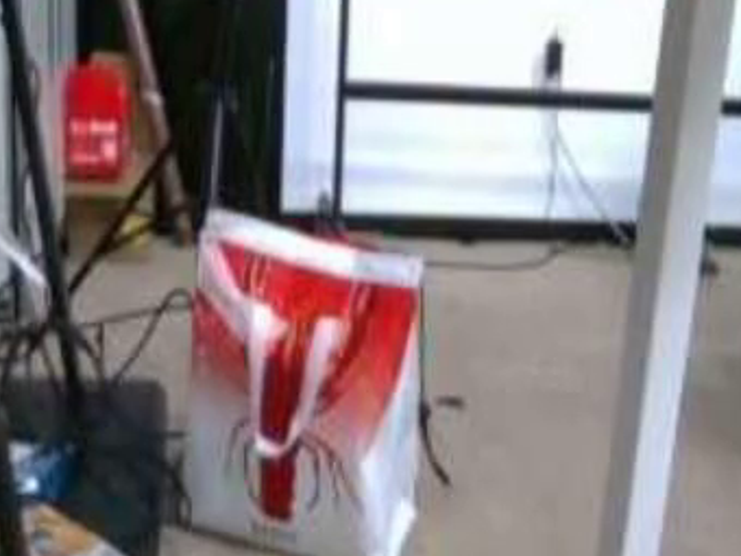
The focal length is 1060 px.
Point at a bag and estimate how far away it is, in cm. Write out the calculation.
Location: (306, 323)
Edge pixels: (191, 388), (417, 403)
Size in the image = √((417 − 191)² + (403 − 388)²) = 226 px
Actual size ≈ 29.5 cm
Distance from the camera = focal length × actual size ÷ size in the image = 1060 × 29.5 ÷ 226 = 138.4 cm
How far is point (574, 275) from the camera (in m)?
2.742
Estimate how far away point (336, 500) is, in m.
1.349
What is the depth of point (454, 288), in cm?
260.5
